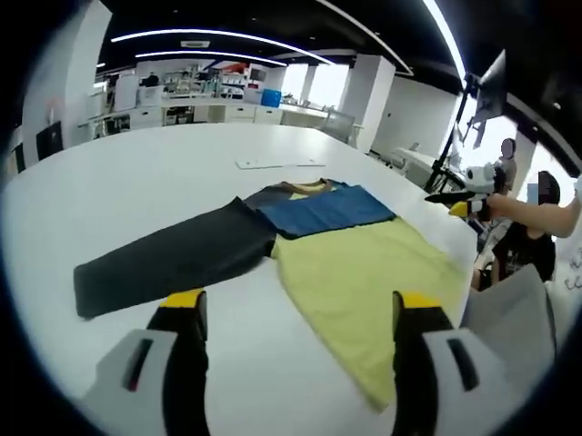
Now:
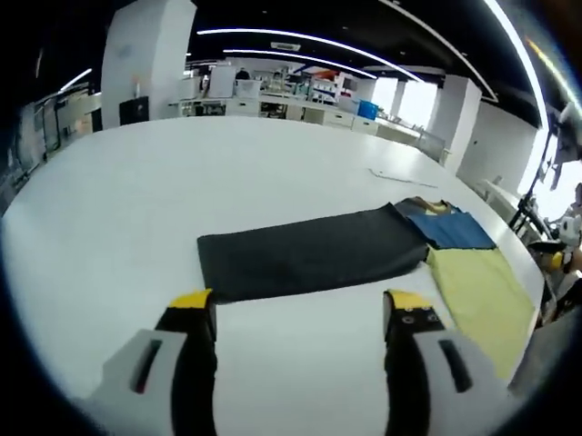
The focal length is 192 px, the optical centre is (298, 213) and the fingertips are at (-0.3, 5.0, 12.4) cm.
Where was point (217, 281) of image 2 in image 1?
[87, 306]
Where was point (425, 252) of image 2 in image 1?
[264, 247]
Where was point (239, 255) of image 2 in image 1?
[99, 279]
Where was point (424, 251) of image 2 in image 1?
[262, 246]
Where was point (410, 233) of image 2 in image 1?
[255, 228]
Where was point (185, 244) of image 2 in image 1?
[69, 276]
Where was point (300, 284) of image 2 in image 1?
[143, 296]
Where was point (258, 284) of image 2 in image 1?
[114, 303]
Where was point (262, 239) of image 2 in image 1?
[116, 260]
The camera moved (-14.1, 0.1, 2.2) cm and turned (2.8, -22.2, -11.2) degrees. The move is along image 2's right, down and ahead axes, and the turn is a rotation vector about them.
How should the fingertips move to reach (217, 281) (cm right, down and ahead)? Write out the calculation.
Match in image 1: (87, 306)
Lens distortion: too large to triangulate
Depth ≈ 16.9 cm
Right of the camera ≈ -8.0 cm
Down from the camera ≈ 6.7 cm
From the fingertips = (right, down, depth) − fingertips = (-8.0, 6.7, 16.9) − (-0.3, 5.0, 12.4) = (-7.7, 1.7, 4.5) cm
If I closed now, would that point be between the fingertips? no
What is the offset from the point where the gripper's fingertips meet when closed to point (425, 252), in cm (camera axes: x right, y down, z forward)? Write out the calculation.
Match in image 1: (264, 247)
Lens distortion: too large to triangulate
Depth ≈ 24.1 cm
Right of the camera ≈ 19.2 cm
Down from the camera ≈ 5.9 cm
From the fingertips = (right, down, depth) − fingertips = (19.2, 5.9, 24.1) − (-0.3, 5.0, 12.4) = (19.5, 0.9, 11.7) cm
If I closed now, would that point be between the fingertips? no
